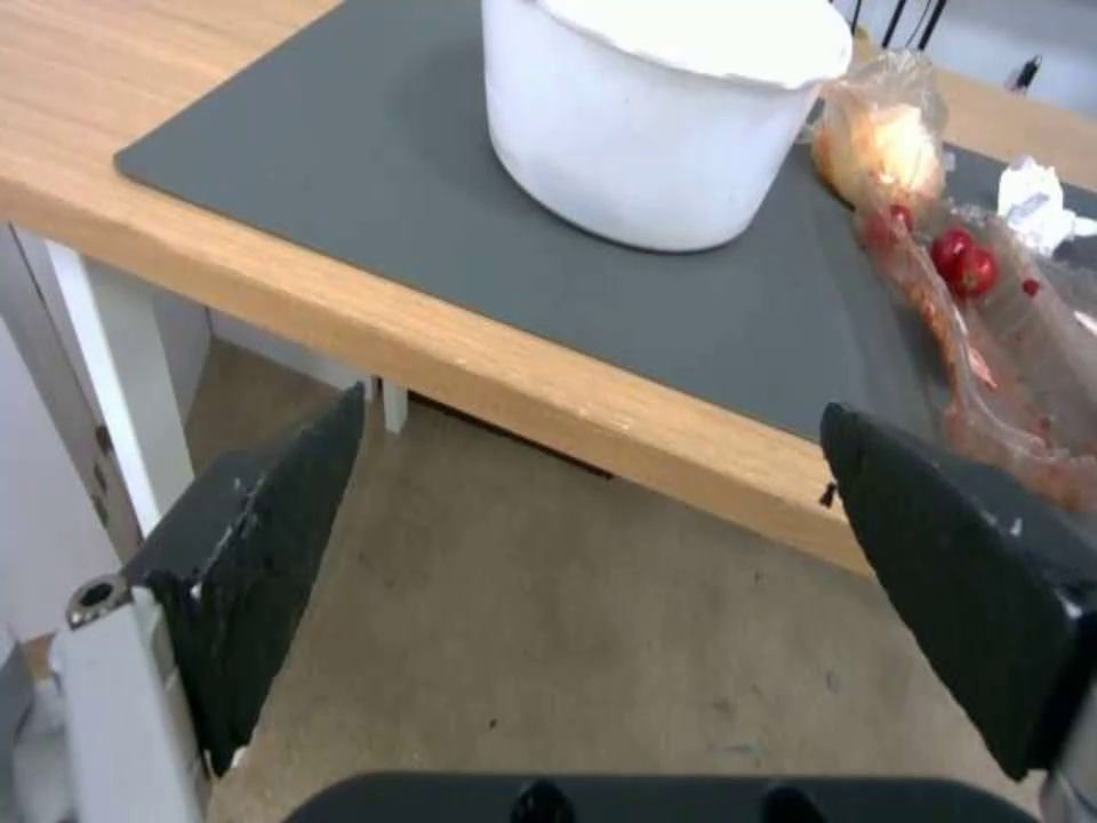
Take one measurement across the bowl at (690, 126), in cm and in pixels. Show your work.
Real span ~ 17.8 cm
Opposite edges: (487, 126), (802, 126)
Span in the image = 802 - 487 = 315 px
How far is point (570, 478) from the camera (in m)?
1.241
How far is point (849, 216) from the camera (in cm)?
39.4
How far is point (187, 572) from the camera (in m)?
0.071
